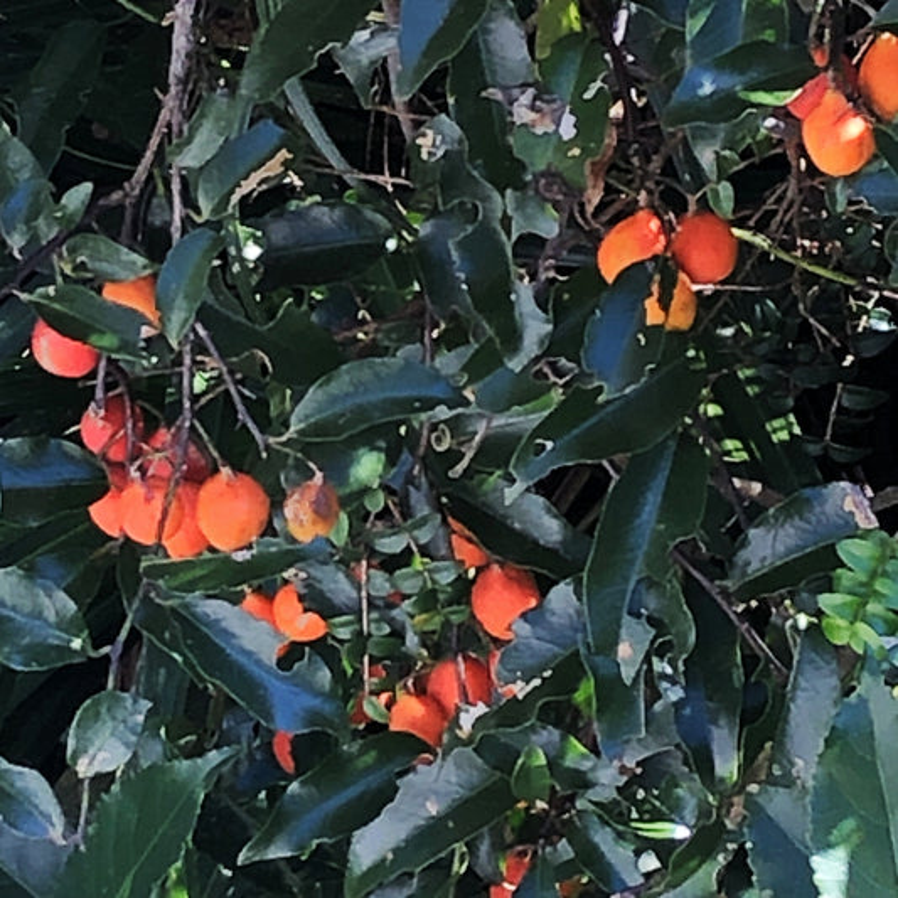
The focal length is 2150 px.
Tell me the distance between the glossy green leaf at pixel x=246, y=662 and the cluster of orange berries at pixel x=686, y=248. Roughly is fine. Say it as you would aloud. one hundred forty-two millimetres
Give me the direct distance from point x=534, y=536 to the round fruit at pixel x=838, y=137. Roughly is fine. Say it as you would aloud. one hundred thirty-one millimetres
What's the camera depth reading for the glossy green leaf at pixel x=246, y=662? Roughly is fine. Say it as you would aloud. five hundred eleven millimetres
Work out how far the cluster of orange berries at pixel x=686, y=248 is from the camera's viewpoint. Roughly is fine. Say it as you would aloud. four hundred eighty-eight millimetres
